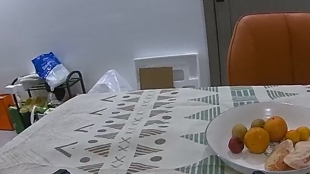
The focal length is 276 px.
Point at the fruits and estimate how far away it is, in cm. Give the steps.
Location: (261, 138)
Opposite edges: (249, 152), (263, 129)
Size in the image = √((263 - 249)² + (152 - 129)²) = 27 px
Actual size ≈ 3.9 cm
Depth = focal length × actual size / size in the image = 276 × 3.9 / 27 = 39.9 cm
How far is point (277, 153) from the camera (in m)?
0.36
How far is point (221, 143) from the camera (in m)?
0.41
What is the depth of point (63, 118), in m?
0.64
